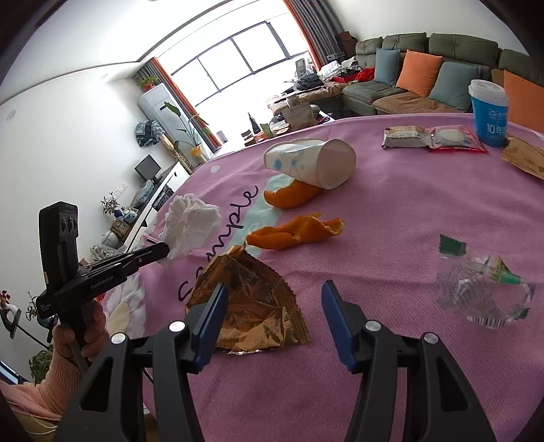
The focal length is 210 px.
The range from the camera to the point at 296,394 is 90 mm.
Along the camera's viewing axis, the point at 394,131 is 186 mm out.
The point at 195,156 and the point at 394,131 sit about 3213 mm from each other.
